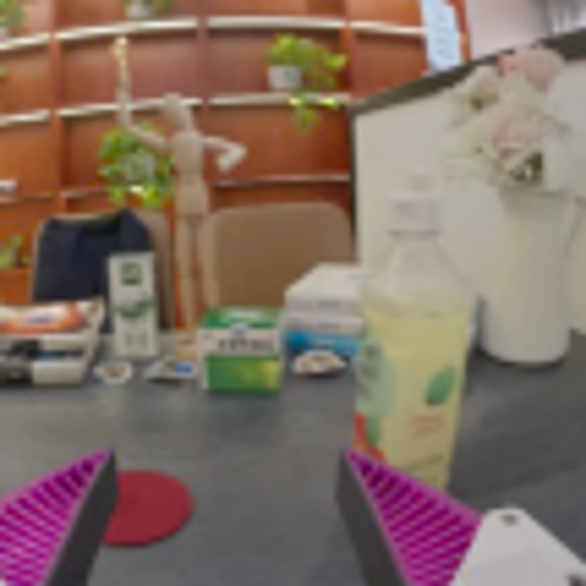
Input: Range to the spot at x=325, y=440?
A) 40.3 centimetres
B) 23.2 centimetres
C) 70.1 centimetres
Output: A
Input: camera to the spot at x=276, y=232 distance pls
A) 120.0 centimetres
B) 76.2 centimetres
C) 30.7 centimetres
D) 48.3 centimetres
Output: A
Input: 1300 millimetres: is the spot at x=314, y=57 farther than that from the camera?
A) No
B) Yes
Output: B
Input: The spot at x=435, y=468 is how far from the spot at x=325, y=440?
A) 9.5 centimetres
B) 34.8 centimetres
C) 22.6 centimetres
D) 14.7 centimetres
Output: D
